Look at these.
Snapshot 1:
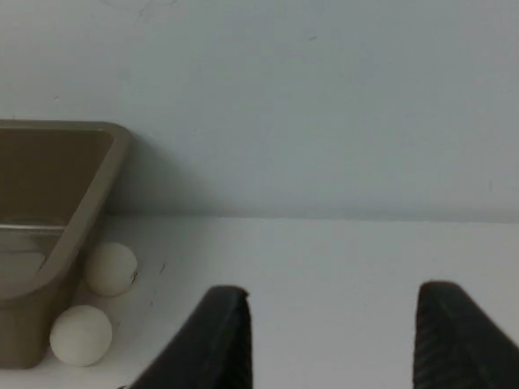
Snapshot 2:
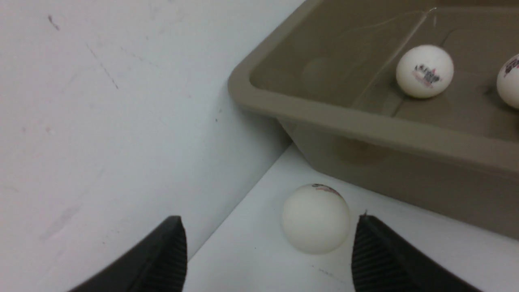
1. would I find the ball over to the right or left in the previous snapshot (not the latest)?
left
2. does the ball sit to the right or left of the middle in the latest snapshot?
right
